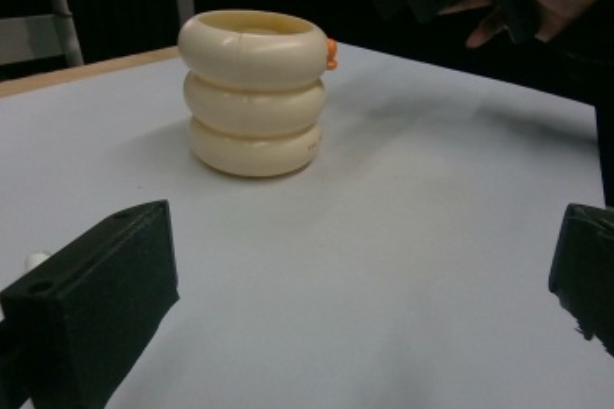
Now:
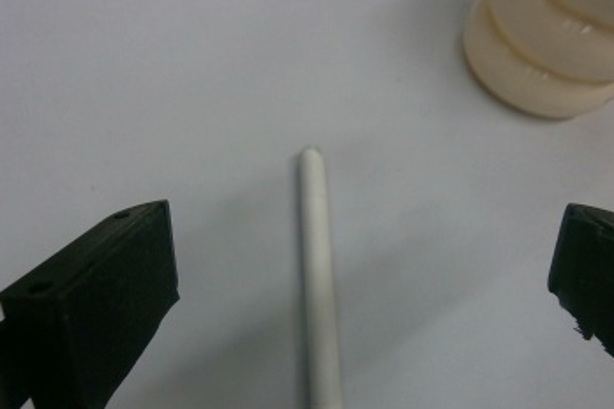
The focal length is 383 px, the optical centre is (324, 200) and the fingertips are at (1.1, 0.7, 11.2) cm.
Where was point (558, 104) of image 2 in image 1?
[274, 160]
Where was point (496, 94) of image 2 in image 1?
[231, 172]
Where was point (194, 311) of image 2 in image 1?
out of view
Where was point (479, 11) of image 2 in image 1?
[188, 121]
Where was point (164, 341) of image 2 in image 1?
out of view
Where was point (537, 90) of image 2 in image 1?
[252, 155]
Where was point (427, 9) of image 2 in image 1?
[159, 141]
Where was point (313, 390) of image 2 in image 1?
out of view
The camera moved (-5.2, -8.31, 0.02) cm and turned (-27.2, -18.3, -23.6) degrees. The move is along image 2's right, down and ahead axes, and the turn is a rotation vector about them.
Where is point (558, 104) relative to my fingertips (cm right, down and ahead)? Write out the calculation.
In image 1: (274, 160)
Lens distortion: small
Corrected for the turn = (274, 160) rotated by (27.2, 18.3, 23.6) degrees = (467, -42)
Shift in y = -42 - 104 = -146 px
Pixels from centre = -42 - 200 = -242 px
Depth = (focal length · move down - pixels from centre · move ahead) / shift = (383 · (-8.31) - (-242) · 0.02) / (-146) = (-3182.73 - (-4.84)) / (-146) = -3177.89 / (-146) = 21.8 cm
Right of the camera = (x - centre x) · depth / focal length = (558 - 324) · 21.8 / 383 = 13.3 cm
Down from the camera = (y - centre y) · depth / focal length = (104 - 200) · 21.8 / 383 = -5.5 cm
From the fingertips = (right, down, depth) - fingertips = (13.3, -5.5, 21.8) - (1.1, 0.7, 11.2) = (12.2, -6.2, 10.6) cm
Between the fingers? no
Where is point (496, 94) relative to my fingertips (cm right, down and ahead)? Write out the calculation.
In image 1: (231, 172)
Lens distortion: small
Corrected for the turn = (231, 172) rotated by (27.2, 18.3, 23.6) degrees = (413, -43)
Shift in y = -43 - 94 = -137 px
Pixels from centre = -43 - 200 = -243 px
Depth = (focal length · move down - pixels from centre · move ahead) / shift = (383 · (-8.31) - (-243) · 0.02) / (-137) = (-3182.73 - (-4.86)) / (-137) = -3177.87 / (-137) = 23.2 cm
Right of the camera = (x - centre x) · depth / focal length = (496 - 324) · 23.2 / 383 = 10.4 cm
Down from the camera = (y - centre y) · depth / focal length = (94 - 200) · 23.2 / 383 = -6.4 cm
From the fingertips = (right, down, depth) - fingertips = (10.4, -6.4, 23.2) - (1.1, 0.7, 11.2) = (9.3, -7.1, 12.0) cm
Between the fingers? no
